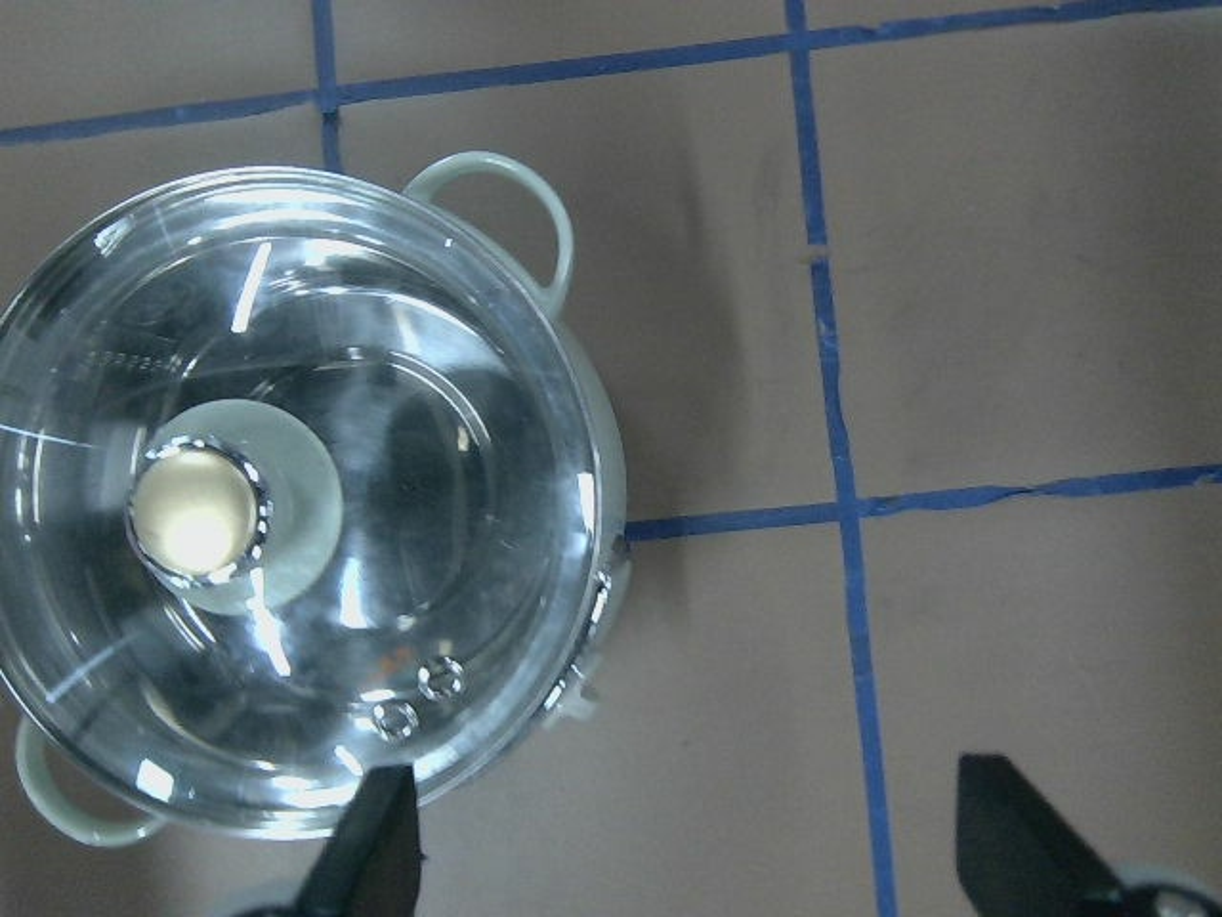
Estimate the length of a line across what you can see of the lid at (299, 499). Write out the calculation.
Actual size ~ 24.1 cm
Endpoints: (299, 170), (299, 835)
Size in the image = 835 - 170 = 665 px
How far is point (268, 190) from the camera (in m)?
0.326
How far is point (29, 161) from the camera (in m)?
0.464
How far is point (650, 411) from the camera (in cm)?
45.0
